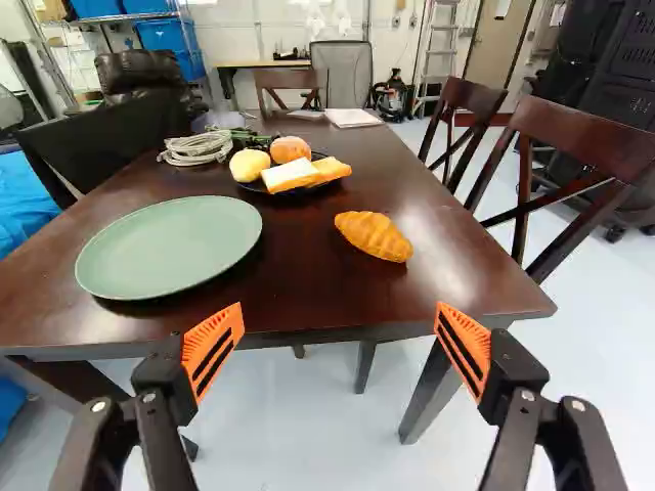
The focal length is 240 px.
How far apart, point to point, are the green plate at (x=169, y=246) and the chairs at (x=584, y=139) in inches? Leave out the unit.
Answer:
31.9
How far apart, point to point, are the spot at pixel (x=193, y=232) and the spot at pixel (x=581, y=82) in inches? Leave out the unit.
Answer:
110.8
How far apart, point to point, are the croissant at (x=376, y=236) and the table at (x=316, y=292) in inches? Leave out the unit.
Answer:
4.6
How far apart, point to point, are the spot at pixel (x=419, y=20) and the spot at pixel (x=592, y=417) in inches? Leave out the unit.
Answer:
186.1
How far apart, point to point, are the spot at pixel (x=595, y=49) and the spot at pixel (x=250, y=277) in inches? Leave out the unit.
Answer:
109.7
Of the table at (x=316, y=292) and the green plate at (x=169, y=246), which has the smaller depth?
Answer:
table
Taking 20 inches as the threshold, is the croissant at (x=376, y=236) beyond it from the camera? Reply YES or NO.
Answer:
NO.
